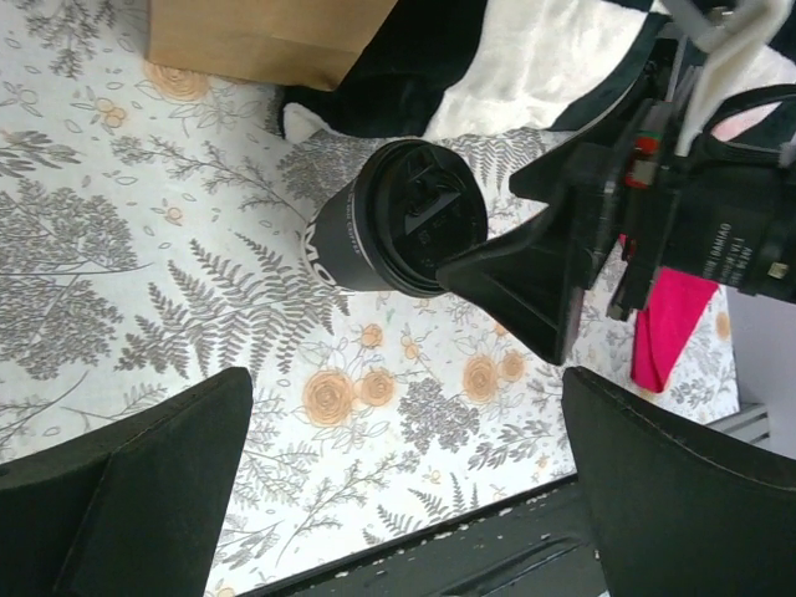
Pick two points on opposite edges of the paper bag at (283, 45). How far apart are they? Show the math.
Real size ≈ 12.7 cm
Endpoints: (148, 45), (366, 45)
Size in pixels = 366 - 148 = 218 px
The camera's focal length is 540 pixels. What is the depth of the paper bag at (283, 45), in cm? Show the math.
Distance = focal length × real size / size in pixels = 540 × 12.7 / 218 = 31.5 cm
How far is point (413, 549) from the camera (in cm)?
41.4
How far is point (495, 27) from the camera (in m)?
0.349
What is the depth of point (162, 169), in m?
0.329
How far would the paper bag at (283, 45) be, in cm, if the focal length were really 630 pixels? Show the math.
Distance = focal length × real size / size in pixels = 630 × 12.7 / 218 = 36.7 cm
